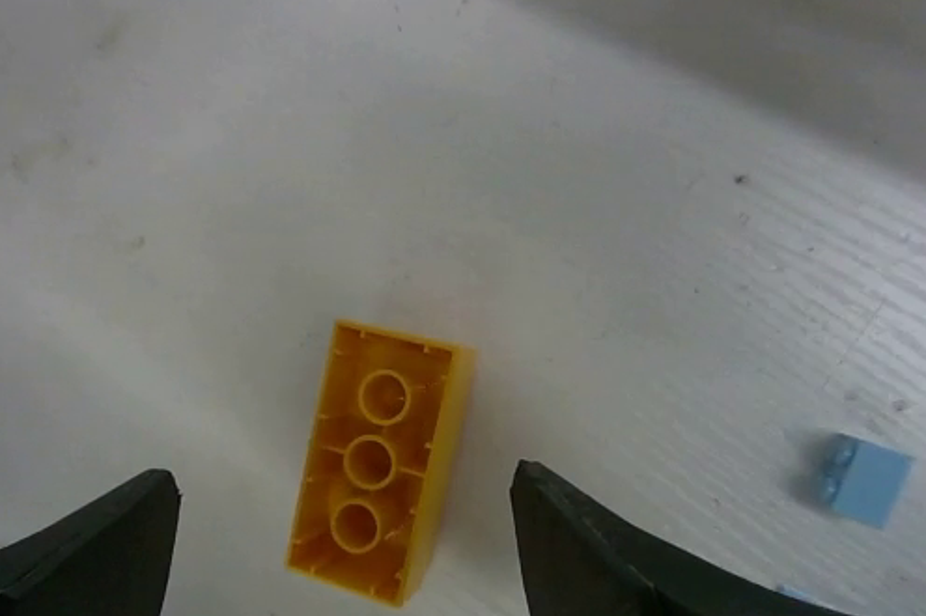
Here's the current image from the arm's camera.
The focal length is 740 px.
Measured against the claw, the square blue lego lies right.
